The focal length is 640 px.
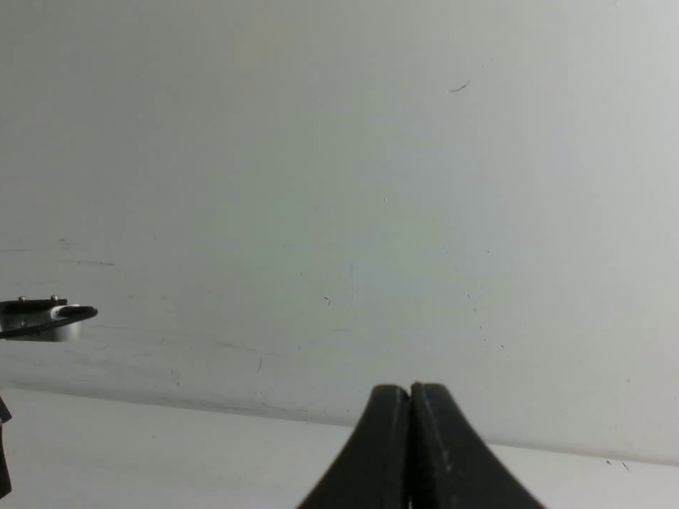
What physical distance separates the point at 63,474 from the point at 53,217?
349mm

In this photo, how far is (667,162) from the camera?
653 mm

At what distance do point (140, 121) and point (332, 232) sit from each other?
28.7 centimetres

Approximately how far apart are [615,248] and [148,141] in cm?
59.1

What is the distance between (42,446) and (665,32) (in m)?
0.896

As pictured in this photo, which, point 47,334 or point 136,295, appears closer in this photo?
point 47,334

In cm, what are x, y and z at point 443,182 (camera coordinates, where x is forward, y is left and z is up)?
(73.9, -12.1, 8.4)

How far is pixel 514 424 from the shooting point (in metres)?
0.790

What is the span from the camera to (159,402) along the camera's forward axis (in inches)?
38.94

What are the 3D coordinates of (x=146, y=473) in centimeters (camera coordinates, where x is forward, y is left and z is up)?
(78.6, 22.9, -26.2)

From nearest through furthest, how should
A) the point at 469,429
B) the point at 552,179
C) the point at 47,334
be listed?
the point at 469,429, the point at 47,334, the point at 552,179

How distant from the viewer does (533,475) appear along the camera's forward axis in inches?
28.52

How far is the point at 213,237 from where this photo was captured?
86.3 centimetres

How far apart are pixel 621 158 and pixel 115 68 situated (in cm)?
62.2

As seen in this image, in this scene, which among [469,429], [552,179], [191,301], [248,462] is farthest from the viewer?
[191,301]

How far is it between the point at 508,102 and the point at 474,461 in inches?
25.84

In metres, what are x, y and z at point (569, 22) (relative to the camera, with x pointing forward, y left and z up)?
(0.649, -0.235, 0.238)

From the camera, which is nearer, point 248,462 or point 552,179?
point 552,179

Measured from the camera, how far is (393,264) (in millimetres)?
790

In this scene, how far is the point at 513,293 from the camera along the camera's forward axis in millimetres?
747

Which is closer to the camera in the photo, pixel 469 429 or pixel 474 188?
pixel 469 429

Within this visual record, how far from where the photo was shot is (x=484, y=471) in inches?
3.25

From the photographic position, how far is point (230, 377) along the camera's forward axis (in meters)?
0.920
